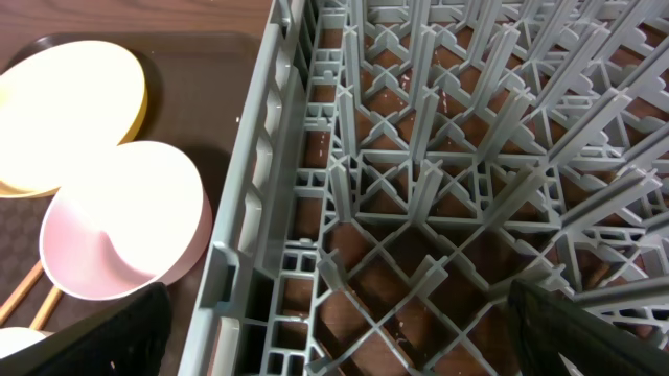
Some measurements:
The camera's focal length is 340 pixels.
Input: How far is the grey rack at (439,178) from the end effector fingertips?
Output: 118 mm.
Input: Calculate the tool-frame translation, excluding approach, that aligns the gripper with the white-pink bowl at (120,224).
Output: 176 mm to the left, then 74 mm down.
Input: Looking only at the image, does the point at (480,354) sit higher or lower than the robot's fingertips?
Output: Lower.
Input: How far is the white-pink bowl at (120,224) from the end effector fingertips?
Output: 255 mm.
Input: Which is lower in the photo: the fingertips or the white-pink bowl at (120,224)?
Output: The fingertips.
